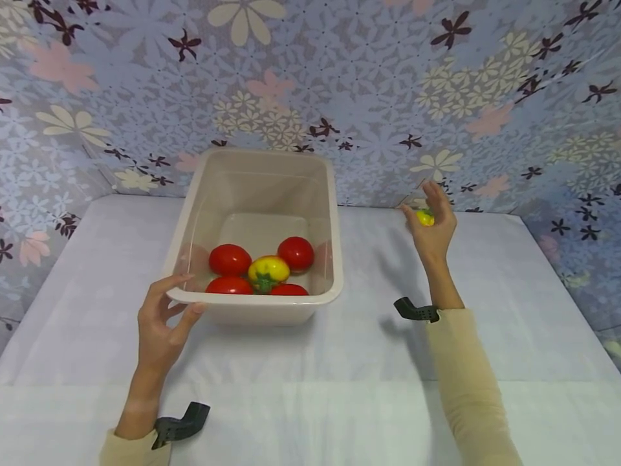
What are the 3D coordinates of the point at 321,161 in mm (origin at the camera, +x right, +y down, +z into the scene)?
(21, -145, 572)

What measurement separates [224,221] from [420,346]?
0.47m

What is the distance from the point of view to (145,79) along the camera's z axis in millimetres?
435

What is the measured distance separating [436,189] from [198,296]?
1.315 ft

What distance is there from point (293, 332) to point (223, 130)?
15.57 inches

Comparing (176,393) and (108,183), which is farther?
(108,183)

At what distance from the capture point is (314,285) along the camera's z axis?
0.57 metres

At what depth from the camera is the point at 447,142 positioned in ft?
1.74

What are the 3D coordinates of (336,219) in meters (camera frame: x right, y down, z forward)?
(0.040, -0.022, 0.477)

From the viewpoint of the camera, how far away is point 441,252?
49.6 centimetres

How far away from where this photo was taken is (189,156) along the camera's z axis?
0.58m

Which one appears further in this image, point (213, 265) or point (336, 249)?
point (213, 265)

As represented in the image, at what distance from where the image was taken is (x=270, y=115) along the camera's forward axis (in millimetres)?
489

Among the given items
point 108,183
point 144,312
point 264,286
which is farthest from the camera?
point 108,183

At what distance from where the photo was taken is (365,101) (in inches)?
17.47

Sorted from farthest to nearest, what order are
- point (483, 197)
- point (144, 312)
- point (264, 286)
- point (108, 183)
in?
point (483, 197)
point (108, 183)
point (264, 286)
point (144, 312)

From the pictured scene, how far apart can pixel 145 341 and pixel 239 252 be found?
0.764 ft

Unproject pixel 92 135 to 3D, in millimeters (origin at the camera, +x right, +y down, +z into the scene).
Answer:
(-368, -183, 534)

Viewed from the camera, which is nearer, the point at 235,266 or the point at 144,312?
the point at 144,312

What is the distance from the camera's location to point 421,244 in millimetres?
490

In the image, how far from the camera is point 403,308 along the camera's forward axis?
0.48 meters

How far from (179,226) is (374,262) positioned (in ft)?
1.26

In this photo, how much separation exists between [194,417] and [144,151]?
0.48m
